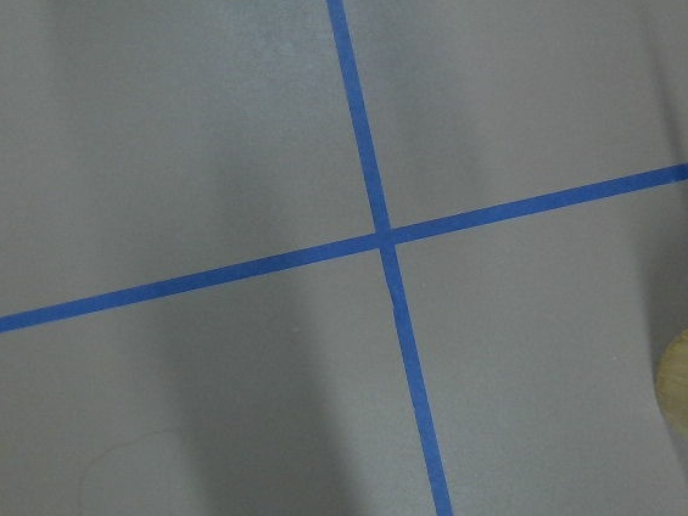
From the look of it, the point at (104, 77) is 0.372 metres from the camera.
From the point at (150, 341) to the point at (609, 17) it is 0.356 metres.
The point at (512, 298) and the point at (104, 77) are 0.299 metres apart.
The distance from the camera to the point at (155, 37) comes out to 0.370 metres.
